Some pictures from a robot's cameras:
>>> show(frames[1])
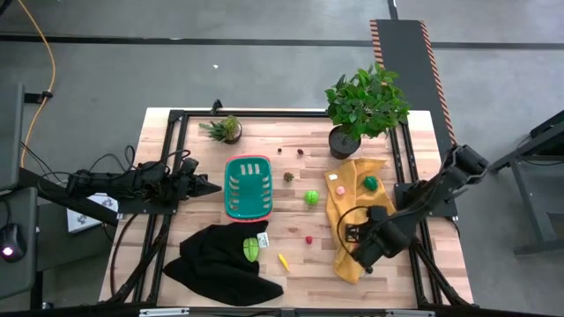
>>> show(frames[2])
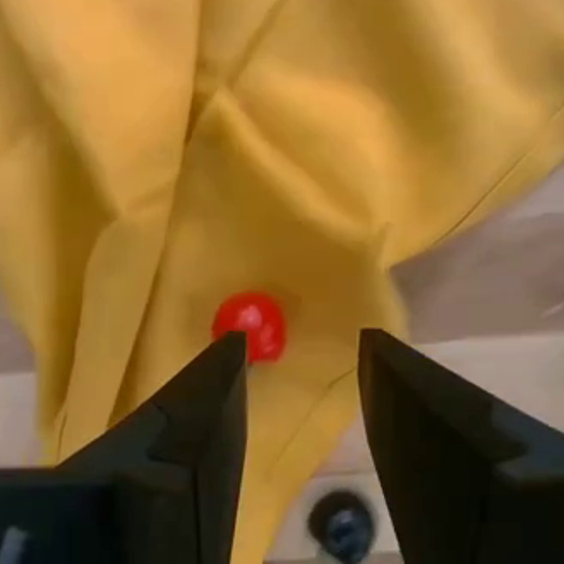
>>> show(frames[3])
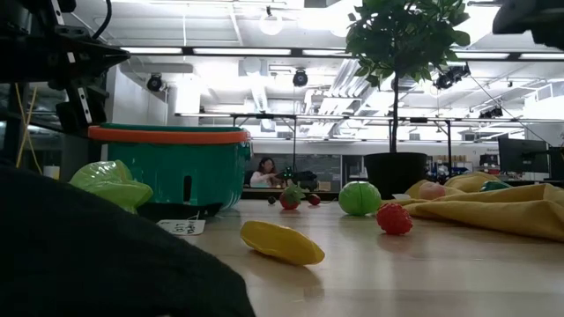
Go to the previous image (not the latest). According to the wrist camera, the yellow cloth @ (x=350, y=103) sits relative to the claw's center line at 0.04 metres up.
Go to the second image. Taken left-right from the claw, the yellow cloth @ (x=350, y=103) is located 0.02 metres right.
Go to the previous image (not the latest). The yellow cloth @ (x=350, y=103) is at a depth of 0.18 metres.
